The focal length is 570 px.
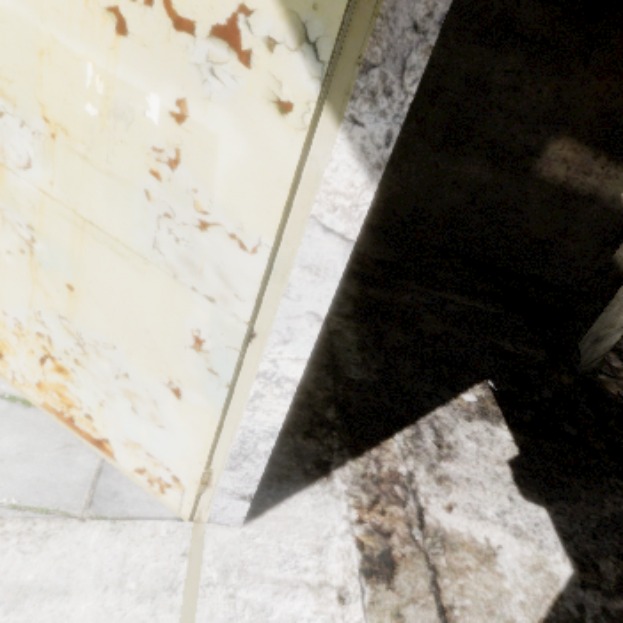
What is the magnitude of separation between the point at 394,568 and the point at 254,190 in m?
2.68

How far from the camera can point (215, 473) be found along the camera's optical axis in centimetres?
329

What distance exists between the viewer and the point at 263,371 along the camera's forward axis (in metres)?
2.94

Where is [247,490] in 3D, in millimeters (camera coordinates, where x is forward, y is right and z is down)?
(3401, -393, 1116)

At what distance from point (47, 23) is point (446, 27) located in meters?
6.35

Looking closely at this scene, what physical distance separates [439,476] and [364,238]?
4698 mm

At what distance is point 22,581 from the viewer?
306 centimetres

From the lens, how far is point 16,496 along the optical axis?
12.3 feet

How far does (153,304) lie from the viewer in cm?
303

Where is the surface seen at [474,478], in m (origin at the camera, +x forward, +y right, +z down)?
(4.78, 1.45, 1.48)

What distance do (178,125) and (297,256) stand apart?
2.42 feet

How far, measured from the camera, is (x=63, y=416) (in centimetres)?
380

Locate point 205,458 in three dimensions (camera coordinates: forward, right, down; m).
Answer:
(3.20, -0.61, 0.86)

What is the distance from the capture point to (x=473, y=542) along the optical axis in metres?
4.12

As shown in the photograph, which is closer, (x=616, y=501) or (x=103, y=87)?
(x=103, y=87)

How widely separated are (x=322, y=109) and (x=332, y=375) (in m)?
3.40

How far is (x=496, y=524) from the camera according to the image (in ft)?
14.3

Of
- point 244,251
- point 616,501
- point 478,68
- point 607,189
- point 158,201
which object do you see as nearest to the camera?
point 244,251

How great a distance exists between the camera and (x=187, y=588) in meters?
3.09

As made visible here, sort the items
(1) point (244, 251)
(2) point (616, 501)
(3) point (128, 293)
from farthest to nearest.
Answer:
(2) point (616, 501), (3) point (128, 293), (1) point (244, 251)

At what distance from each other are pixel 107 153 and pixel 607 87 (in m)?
7.89

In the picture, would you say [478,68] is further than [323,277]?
Yes

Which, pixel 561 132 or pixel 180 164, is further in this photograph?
pixel 561 132
